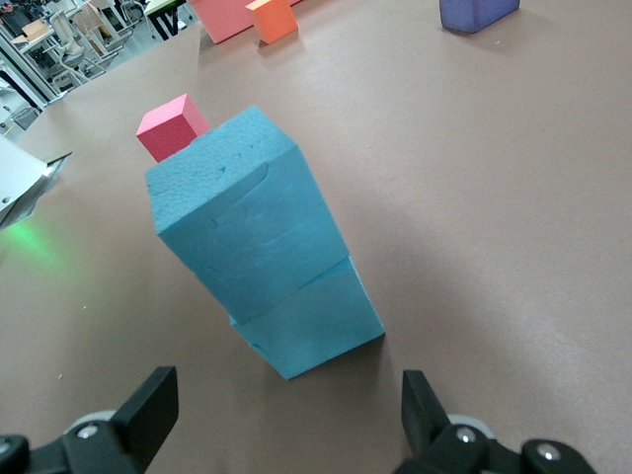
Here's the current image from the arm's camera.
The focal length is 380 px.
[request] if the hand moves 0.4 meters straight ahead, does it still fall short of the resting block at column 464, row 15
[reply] No.
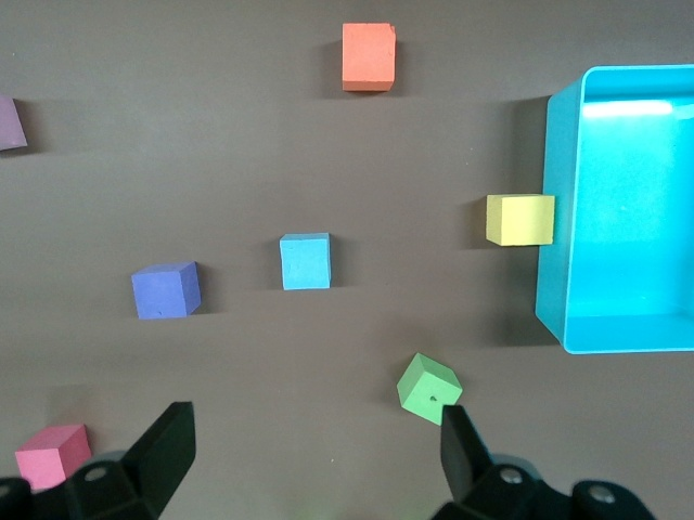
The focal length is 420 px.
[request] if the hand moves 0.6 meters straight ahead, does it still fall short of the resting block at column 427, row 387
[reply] No.
